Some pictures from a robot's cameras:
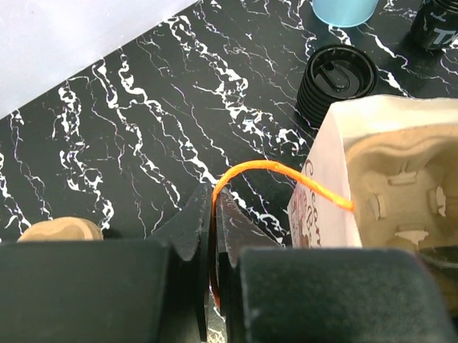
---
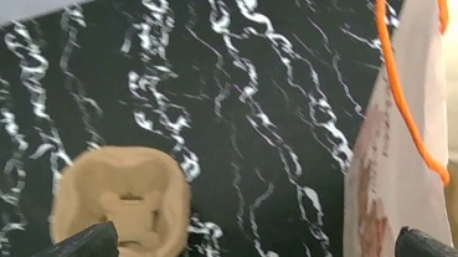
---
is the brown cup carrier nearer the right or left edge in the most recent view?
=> left
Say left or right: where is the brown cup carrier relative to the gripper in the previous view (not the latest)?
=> right
